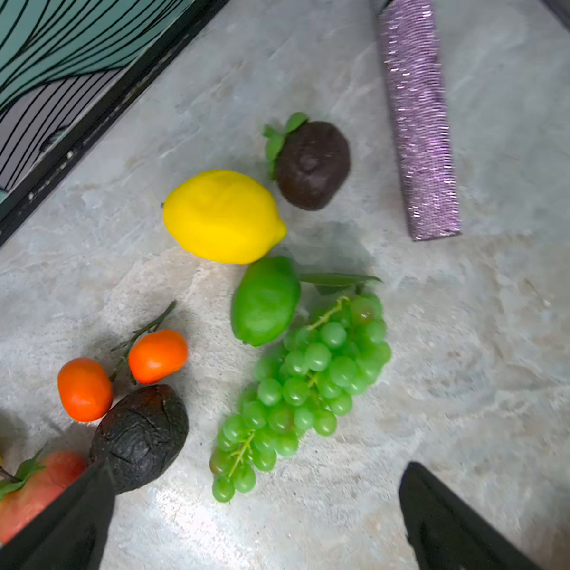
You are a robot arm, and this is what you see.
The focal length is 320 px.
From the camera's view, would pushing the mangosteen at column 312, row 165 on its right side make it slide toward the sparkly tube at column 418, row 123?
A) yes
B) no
B
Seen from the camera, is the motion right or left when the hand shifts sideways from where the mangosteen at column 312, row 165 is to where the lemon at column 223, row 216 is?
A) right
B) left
B
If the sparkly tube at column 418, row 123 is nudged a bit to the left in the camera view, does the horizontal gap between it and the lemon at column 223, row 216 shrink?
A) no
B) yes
B
